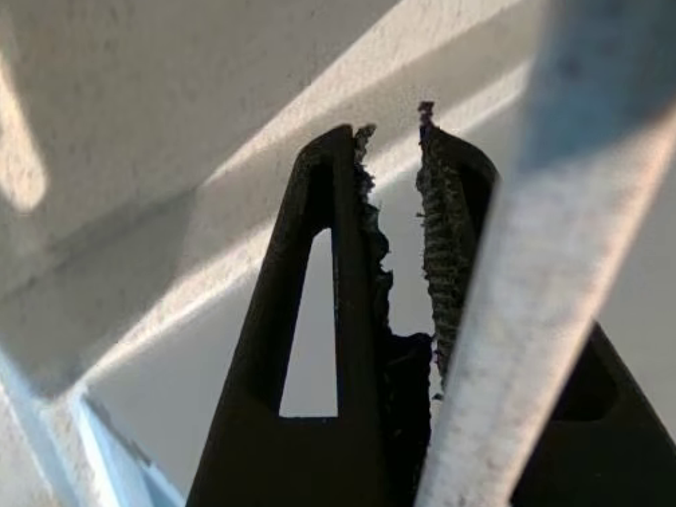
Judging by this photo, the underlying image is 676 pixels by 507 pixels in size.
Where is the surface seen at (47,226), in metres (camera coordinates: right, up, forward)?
(-0.110, 0.011, 0.324)

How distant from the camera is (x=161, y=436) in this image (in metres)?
0.307

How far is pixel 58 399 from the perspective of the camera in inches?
12.51

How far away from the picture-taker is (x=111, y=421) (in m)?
0.314

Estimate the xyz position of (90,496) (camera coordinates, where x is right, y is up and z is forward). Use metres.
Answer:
(-0.103, -0.101, 0.366)

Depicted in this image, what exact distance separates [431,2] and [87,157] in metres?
0.188

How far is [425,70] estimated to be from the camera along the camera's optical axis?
428 mm

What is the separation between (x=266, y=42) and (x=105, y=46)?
0.249 ft

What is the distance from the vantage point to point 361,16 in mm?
383

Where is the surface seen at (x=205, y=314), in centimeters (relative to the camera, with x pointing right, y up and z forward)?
(-5.2, -2.3, 34.2)

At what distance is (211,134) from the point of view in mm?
357

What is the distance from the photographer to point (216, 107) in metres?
0.351

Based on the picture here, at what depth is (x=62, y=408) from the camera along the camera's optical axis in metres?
0.321

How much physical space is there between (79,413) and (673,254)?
0.254 m

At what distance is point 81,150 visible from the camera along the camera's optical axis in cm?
31.6

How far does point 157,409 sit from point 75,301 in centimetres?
5.4
